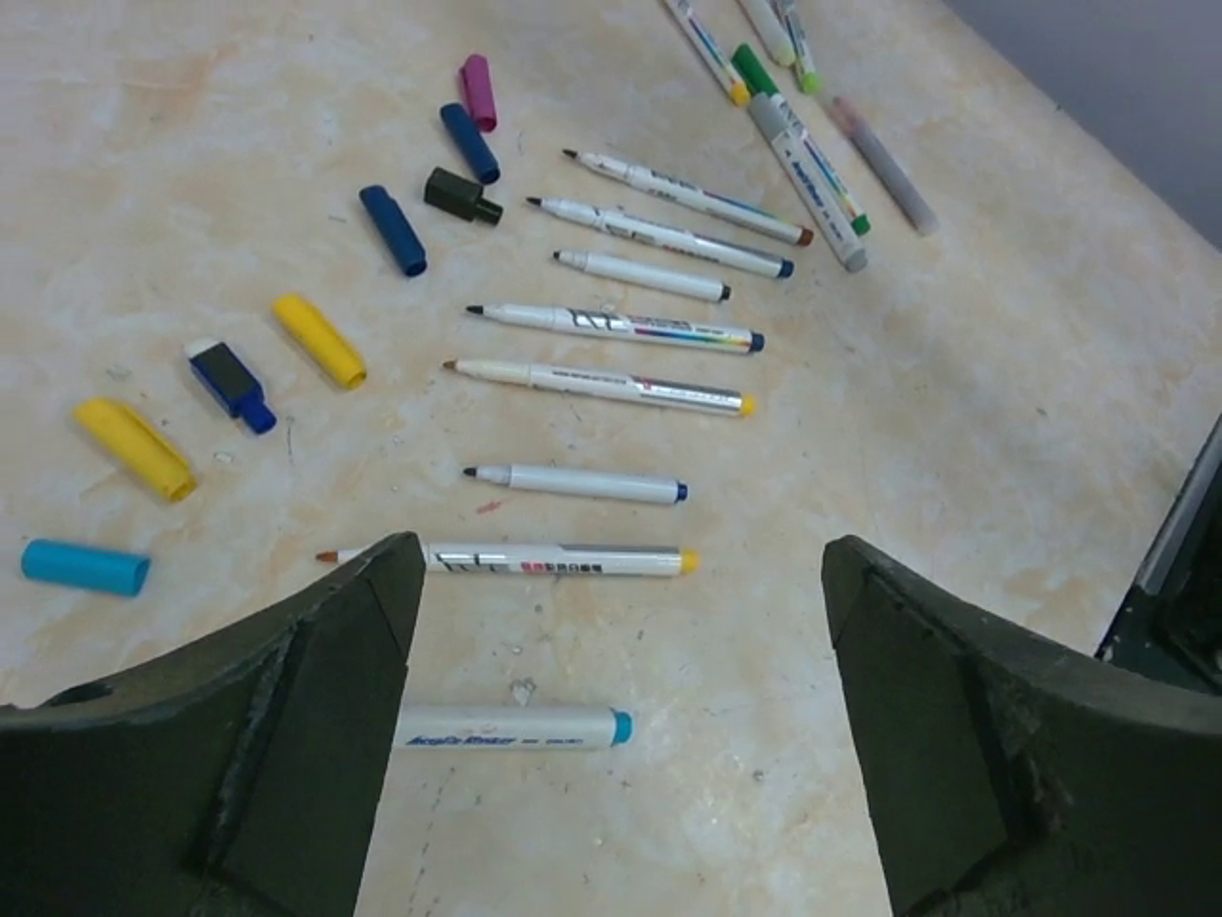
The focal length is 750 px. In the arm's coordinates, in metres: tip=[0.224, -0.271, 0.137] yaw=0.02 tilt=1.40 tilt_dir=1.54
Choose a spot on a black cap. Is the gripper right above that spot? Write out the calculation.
Black cap: pixel (455, 195)
Where the gripper would land: (524, 691)
Error right in the picture ~ -0.049 m
Error up in the picture ~ 0.201 m
Picture right, in the arm's axes = (cos(yaw), sin(yaw)) = (cos(0.02), sin(0.02)) = (1.000, 0.020)
Picture up, in the arm's axes = (-sin(yaw), cos(yaw)) = (-0.020, 1.000)
Move = error right * picture right + error up * picture up = -0.049 * (1.000, 0.020) + 0.201 * (-0.020, 1.000) = (-0.053, 0.200) m
Target = tip + move = (0.224, -0.271) + (-0.053, 0.200) = (0.171, -0.071) m
Distance to move = sqrt((-0.053)**2 + 0.200**2) = 0.207 m
Lined up (within 0.02 m)? 0.207 >= 0.02, so no
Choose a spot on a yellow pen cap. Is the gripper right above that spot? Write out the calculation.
Yellow pen cap: pixel (111, 421)
Where the gripper would land: (524, 691)
Error right in the picture ~ -0.143 m
Error up in the picture ~ 0.070 m
Picture right, in the arm's axes = (cos(yaw), sin(yaw)) = (cos(0.02), sin(0.02)) = (1.000, 0.020)
Picture up, in the arm's axes = (-sin(yaw), cos(yaw)) = (-0.020, 1.000)
Move = error right * picture right + error up * picture up = -0.143 * (1.000, 0.020) + 0.070 * (-0.020, 1.000) = (-0.144, 0.067) m
Target = tip + move = (0.224, -0.271) + (-0.144, 0.067) = (0.080, -0.204) m
Distance to move = sqrt((-0.144)**2 + 0.067**2) = 0.159 m
Lined up (within 0.02 m)? 0.159 >= 0.02, so no
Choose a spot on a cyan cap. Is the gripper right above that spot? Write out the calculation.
Cyan cap: pixel (52, 562)
Where the gripper would land: (524, 691)
Error right in the picture ~ -0.145 m
Error up in the picture ~ 0.023 m
Picture right, in the arm's axes = (cos(yaw), sin(yaw)) = (cos(0.02), sin(0.02)) = (1.000, 0.020)
Picture up, in the arm's axes = (-sin(yaw), cos(yaw)) = (-0.020, 1.000)
Move = error right * picture right + error up * picture up = -0.145 * (1.000, 0.020) + 0.023 * (-0.020, 1.000) = (-0.145, 0.020) m
Target = tip + move = (0.224, -0.271) + (-0.145, 0.020) = (0.079, -0.251) m
Distance to move = sqrt((-0.145)**2 + 0.020**2) = 0.146 m
Lined up (within 0.02 m)? 0.146 >= 0.02, so no
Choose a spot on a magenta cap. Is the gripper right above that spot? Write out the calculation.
Magenta cap: pixel (478, 81)
Where the gripper would land: (524, 691)
Error right in the picture ~ -0.048 m
Error up in the picture ~ 0.281 m
Picture right, in the arm's axes = (cos(yaw), sin(yaw)) = (cos(0.02), sin(0.02)) = (1.000, 0.020)
Picture up, in the arm's axes = (-sin(yaw), cos(yaw)) = (-0.020, 1.000)
Move = error right * picture right + error up * picture up = -0.048 * (1.000, 0.020) + 0.281 * (-0.020, 1.000) = (-0.054, 0.280) m
Target = tip + move = (0.224, -0.271) + (-0.054, 0.280) = (0.170, 0.009) m
Distance to move = sqrt((-0.054)**2 + 0.280**2) = 0.285 m
Lined up (within 0.02 m)? 0.285 >= 0.02, so no
